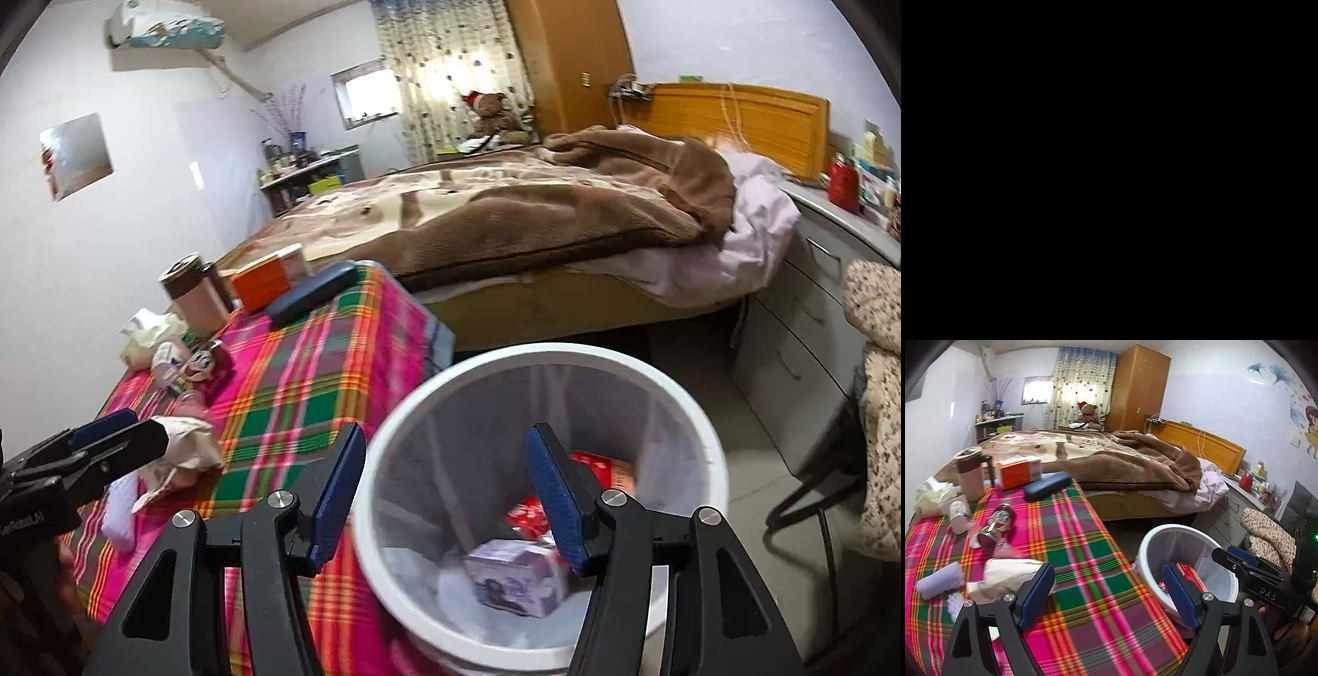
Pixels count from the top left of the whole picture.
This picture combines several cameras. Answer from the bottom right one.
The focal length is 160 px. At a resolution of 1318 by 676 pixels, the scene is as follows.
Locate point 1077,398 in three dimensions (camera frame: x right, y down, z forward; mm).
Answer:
(-530, -1989, 1963)

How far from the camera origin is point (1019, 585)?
149 mm

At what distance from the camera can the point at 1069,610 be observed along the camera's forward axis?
179 millimetres

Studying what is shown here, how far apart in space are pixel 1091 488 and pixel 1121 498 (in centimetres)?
15.0

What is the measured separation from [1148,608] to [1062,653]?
0.432 feet

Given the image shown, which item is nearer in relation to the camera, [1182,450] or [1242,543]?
[1242,543]

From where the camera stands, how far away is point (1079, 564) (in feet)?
0.792

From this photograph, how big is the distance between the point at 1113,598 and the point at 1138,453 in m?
1.155

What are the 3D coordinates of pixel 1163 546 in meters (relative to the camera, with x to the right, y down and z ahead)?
(0.131, 0.062, 0.375)

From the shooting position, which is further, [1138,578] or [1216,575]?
[1216,575]

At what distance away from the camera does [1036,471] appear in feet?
1.328

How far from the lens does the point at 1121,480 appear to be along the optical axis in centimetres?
70.8

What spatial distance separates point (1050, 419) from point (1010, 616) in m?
2.751

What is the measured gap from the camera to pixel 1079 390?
1883 mm

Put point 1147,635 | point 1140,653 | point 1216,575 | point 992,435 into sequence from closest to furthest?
point 1140,653 < point 1147,635 < point 1216,575 < point 992,435

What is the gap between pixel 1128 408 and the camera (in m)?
1.671

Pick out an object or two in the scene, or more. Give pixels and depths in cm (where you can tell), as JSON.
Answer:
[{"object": "crumpled paper bag", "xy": [1008, 576], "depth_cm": 14.5}, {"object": "dark case", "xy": [1047, 488], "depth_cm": 37.3}, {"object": "jug", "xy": [970, 474]}, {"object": "orange box", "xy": [1018, 471], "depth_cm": 36.5}, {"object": "plaid counter", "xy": [1072, 546], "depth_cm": 26.7}, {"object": "doll", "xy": [1002, 521], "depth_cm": 22.3}]

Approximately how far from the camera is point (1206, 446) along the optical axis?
1.136 m
